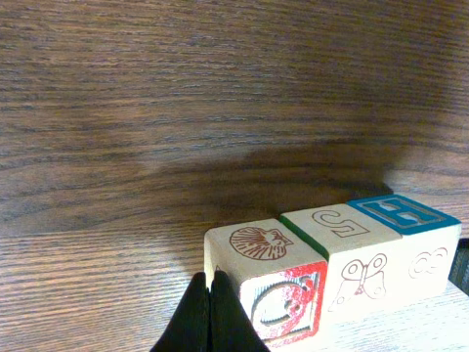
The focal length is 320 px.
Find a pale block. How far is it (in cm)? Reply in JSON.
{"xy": [276, 269], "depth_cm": 9.1}
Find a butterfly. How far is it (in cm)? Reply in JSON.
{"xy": [362, 275], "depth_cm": 10.3}
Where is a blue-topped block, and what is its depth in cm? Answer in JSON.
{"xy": [408, 216], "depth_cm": 11.8}
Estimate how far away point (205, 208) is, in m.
0.111
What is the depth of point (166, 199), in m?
0.105
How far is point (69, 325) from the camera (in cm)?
10.7
